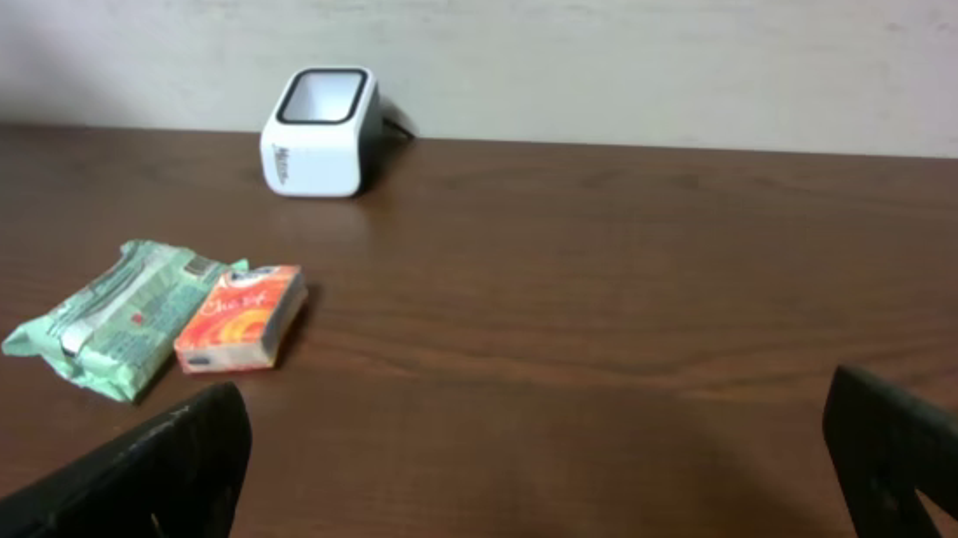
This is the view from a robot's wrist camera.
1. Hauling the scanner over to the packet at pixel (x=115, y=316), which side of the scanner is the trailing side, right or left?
right
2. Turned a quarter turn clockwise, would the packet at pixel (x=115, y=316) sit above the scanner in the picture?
yes
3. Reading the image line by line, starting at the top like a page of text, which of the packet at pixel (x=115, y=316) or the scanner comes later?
the packet
